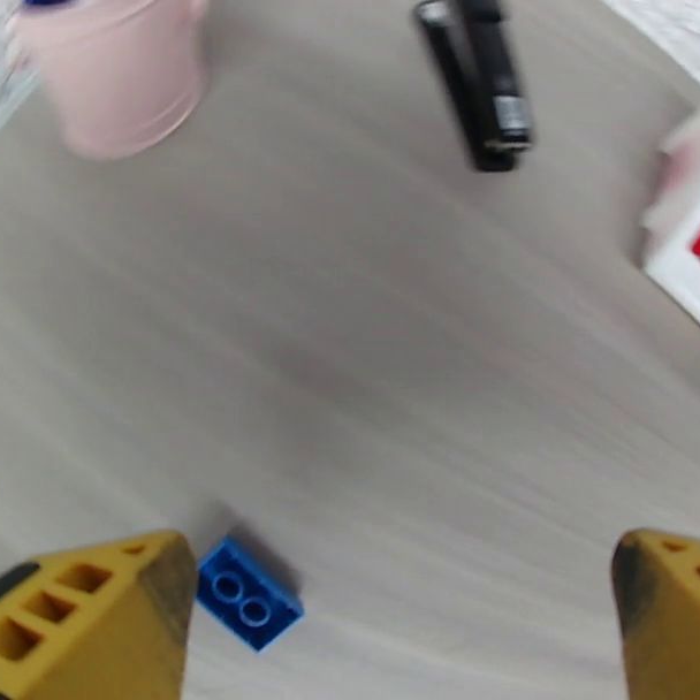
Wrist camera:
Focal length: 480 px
(1) If both were the same real size, which would look bigger in the photo: the stapler or the pink cup?
Solution: The pink cup.
(2) To shove the pink cup toward the middle of the image, which side of it do you press on, left or right?
Solution: Left.
(3) To drag a cursor across this photo from the stapler to the pink cup, which way would you move the mouse, left or right?
Solution: Left.
(4) Listing the stapler and the blue lego at (x=255, y=606) by position from left to right, someone accidentally reversed the order. Which ended up first, the stapler or the blue lego at (x=255, y=606)?
Solution: The stapler.
(5) If a gradient fades the image to black at its bottom edge, which of the blue lego at (x=255, y=606) or the pink cup would be dimmed more?
Solution: The blue lego.
